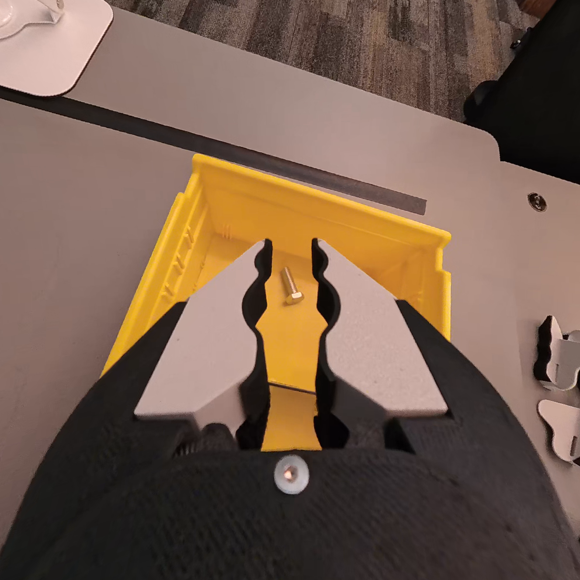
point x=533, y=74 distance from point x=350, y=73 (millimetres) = 1180
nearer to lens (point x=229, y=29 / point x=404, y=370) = point x=404, y=370
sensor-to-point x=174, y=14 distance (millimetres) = 1267
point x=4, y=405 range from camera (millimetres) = 243
